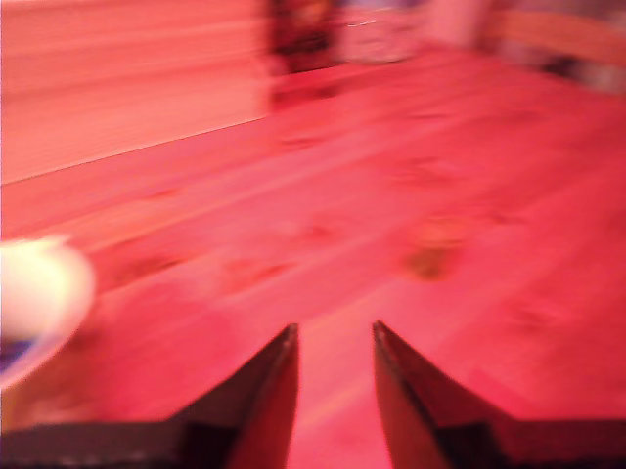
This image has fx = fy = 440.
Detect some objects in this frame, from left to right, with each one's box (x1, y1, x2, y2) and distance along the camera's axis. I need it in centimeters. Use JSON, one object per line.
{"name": "white bowl", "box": [0, 237, 96, 390], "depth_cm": 18.7}
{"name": "small brown translucent object", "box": [408, 217, 470, 280], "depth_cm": 32.4}

